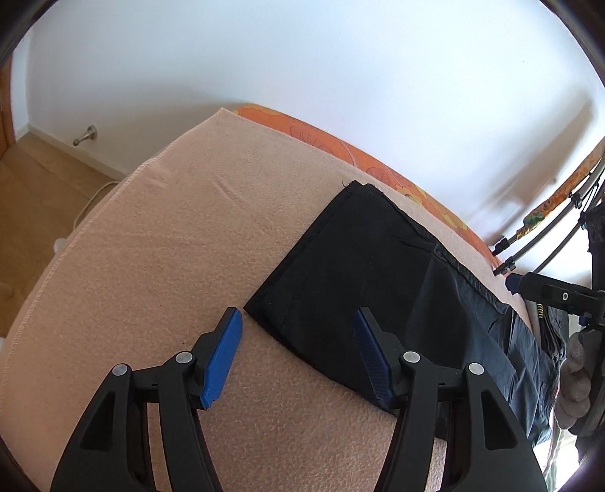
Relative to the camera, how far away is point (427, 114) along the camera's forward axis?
11.36 inches

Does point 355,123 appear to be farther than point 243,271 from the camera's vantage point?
Yes

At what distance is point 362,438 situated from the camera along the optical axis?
0.112 m

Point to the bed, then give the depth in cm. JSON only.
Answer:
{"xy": [151, 246], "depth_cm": 13.4}

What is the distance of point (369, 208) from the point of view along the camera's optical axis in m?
0.238

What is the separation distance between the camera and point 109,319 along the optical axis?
0.317 ft

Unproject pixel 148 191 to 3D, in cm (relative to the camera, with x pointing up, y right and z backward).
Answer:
(4.8, -12.2, -15.6)

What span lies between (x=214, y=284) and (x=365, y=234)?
141 mm

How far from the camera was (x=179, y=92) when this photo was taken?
13.51 inches

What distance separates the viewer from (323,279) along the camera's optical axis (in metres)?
0.169

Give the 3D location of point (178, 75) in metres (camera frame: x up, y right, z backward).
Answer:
(0.341, -0.235, -0.314)

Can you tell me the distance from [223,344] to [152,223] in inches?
4.32

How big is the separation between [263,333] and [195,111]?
44.4 cm

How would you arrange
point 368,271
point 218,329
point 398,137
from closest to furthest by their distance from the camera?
point 218,329 < point 368,271 < point 398,137

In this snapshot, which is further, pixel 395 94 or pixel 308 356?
pixel 395 94

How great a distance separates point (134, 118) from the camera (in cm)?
39.1

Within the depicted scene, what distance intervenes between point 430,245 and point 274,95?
1.097 ft

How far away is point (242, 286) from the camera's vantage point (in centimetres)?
14.6
